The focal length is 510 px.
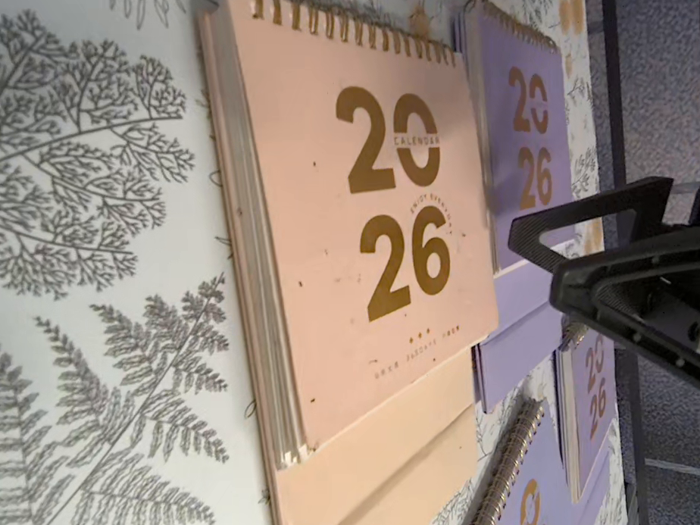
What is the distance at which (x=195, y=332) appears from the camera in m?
0.154

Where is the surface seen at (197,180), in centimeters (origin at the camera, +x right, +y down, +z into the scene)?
(-4.6, -2.2, 15.7)

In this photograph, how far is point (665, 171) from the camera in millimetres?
564

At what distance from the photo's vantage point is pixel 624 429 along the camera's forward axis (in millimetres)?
688

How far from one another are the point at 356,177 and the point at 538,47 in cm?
23.1

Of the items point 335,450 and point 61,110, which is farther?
point 335,450

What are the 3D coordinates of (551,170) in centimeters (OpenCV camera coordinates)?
(14.3, -6.0, 36.2)

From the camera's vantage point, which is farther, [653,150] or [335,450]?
[653,150]

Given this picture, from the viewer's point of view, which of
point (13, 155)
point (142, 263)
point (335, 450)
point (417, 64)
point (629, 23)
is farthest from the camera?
point (629, 23)

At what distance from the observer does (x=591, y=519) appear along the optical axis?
1.628 ft

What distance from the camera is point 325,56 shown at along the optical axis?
0.182 m

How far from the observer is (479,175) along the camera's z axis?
268 mm

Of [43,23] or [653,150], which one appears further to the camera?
[653,150]

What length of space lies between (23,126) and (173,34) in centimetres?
5.1

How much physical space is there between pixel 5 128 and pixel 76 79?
0.021m

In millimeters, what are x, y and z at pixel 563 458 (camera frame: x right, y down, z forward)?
(185, 160, 427)

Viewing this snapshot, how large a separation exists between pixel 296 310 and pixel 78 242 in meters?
0.063

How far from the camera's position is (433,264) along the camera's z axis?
0.229 m

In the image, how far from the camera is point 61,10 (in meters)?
0.129

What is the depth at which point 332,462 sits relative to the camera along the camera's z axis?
0.639ft

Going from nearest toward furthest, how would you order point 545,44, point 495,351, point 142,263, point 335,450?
point 142,263, point 335,450, point 495,351, point 545,44

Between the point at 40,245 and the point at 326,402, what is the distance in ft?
0.310

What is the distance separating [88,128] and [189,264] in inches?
1.67
